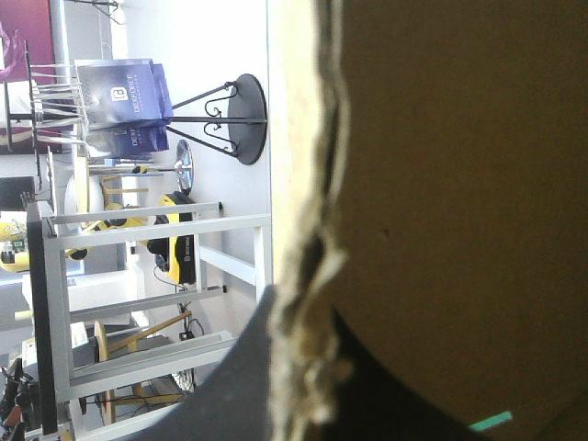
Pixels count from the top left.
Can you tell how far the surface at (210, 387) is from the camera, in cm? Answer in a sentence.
The surface at (210, 387) has a depth from the camera of 7.3 centimeters.
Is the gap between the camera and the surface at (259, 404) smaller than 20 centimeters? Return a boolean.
True
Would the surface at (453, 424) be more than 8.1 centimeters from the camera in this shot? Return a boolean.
False
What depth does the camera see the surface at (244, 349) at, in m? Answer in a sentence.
From the viewpoint of this photo, the surface at (244, 349) is 0.085 meters away.
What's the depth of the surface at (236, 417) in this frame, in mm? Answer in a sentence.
In camera coordinates, the surface at (236, 417) has a depth of 63 millimeters.
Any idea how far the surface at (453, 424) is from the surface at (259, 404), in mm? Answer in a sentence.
In the real scene, the surface at (453, 424) and the surface at (259, 404) are separated by 27 millimeters, point to point.
